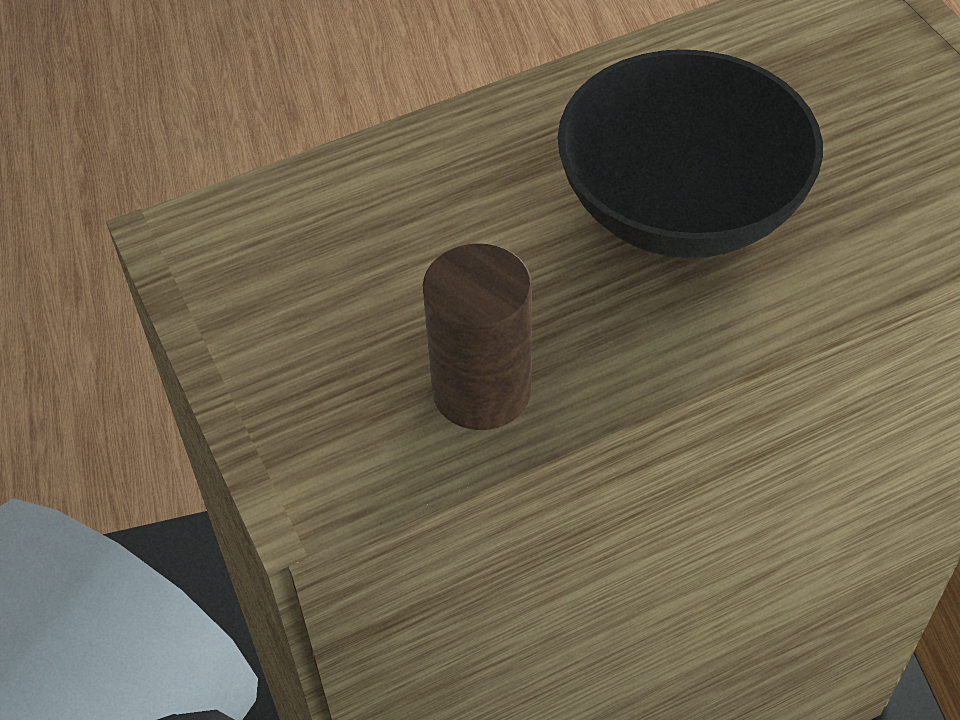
Which sits further from the lens, the cylinder at (479, 335) or the bowl at (689, 151)?
Answer:
the bowl
How far is the spot at pixel (851, 667) from where the picture was taken?
Answer:
93.0 cm
please estimate depth for the spot at pixel (93, 375)
Answer:
204.6 cm
dist the bowl at (689, 151) to the cylinder at (479, 335)?
Answer:
17.6 cm
Less than 110 cm between the lens and the spot at pixel (553, 347)? (Y/N)
Answer:
Y
Could you estimate how far the spot at pixel (875, 714) is from the camera?
Answer:
104.6 cm
Camera-to-spot at pixel (874, 66) range?
Answer:
66.7 cm
